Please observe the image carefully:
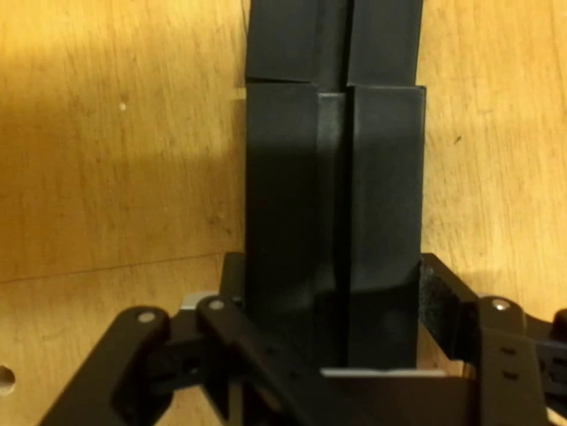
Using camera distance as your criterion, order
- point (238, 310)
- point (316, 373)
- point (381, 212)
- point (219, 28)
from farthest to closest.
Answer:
point (219, 28) → point (381, 212) → point (238, 310) → point (316, 373)

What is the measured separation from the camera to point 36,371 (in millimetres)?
173

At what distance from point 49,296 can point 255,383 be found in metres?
0.12

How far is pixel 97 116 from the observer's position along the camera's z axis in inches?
6.81

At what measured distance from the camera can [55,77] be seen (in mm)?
172

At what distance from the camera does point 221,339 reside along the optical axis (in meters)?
0.10

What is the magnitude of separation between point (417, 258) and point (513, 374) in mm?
68

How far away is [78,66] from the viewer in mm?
172

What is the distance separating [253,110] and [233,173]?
0.03 m

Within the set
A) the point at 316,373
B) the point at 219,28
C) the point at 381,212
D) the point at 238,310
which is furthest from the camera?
the point at 219,28

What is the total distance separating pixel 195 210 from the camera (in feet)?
0.58

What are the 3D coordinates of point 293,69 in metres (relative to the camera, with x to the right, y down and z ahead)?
(0.003, -0.052, 0.159)

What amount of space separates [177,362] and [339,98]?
10.7 centimetres

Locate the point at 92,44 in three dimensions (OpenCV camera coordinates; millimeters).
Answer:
(-78, -69, 172)

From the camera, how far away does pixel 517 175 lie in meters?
0.18

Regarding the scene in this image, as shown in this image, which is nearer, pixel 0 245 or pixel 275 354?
pixel 275 354

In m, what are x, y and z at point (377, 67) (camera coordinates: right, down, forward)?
(0.034, -0.053, 0.162)

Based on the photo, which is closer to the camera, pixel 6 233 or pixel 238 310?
pixel 238 310

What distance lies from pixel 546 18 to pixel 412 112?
0.08 meters

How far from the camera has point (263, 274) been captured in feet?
0.49

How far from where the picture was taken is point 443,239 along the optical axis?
0.594 ft
